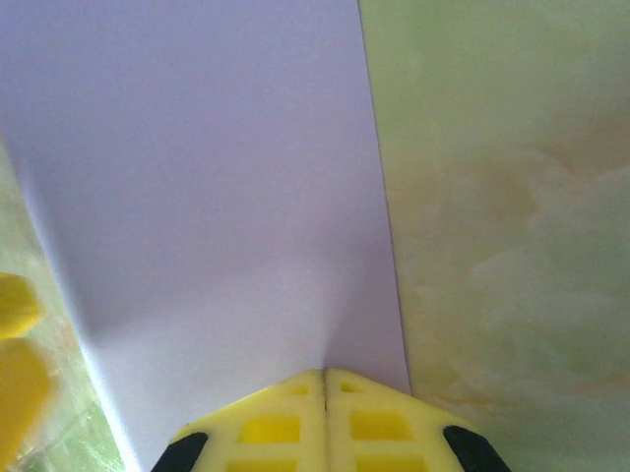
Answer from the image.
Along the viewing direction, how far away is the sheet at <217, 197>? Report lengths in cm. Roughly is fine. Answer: The sheet at <217, 197> sits 9 cm from the camera.
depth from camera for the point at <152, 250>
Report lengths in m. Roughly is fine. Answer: From the lens, the point at <152, 250> is about 0.12 m away.
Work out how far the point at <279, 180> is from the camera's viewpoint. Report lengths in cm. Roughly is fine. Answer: The distance from the camera to the point at <279, 180> is 8 cm.
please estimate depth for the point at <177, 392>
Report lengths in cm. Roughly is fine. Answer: From the lens, the point at <177, 392> is about 14 cm away.
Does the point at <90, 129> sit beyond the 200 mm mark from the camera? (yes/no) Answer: No.
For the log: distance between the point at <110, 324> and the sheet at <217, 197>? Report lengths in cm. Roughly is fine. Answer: The vector from the point at <110, 324> to the sheet at <217, 197> has a length of 9 cm.
